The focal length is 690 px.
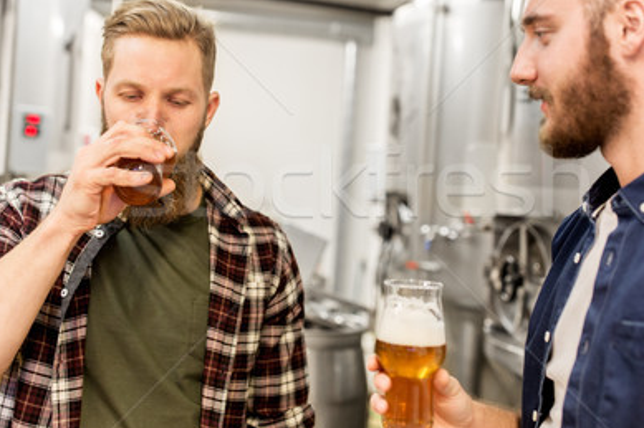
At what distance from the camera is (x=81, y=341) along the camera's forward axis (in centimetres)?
116

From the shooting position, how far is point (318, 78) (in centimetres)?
432

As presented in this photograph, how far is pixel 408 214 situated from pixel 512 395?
4.65 feet

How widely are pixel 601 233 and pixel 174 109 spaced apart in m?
0.75

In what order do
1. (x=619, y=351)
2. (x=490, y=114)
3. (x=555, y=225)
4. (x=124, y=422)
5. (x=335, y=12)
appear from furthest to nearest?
(x=335, y=12) > (x=490, y=114) > (x=555, y=225) > (x=124, y=422) > (x=619, y=351)

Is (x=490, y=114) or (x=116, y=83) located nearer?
(x=116, y=83)

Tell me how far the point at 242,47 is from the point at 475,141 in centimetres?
169

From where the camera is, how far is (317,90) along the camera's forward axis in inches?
143

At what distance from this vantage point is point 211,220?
4.25ft

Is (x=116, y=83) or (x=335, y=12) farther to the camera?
(x=335, y=12)

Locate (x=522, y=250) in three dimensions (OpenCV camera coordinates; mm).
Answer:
(773, 140, 2645)

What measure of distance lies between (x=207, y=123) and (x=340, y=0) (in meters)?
4.23

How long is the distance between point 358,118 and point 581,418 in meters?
4.84

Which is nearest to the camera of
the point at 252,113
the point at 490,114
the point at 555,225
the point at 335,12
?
the point at 252,113

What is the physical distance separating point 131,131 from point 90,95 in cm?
370

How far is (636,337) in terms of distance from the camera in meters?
0.84

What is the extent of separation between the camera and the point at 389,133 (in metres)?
4.40

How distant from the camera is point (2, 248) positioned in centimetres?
111

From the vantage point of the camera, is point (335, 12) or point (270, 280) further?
point (335, 12)

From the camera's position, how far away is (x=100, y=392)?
1185 millimetres

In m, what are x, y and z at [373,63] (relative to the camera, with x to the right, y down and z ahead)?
(0.41, -1.19, 5.43)

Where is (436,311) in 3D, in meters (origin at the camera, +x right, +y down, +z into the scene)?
(0.18, 0.15, 1.10)

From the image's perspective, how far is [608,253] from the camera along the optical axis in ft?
3.03
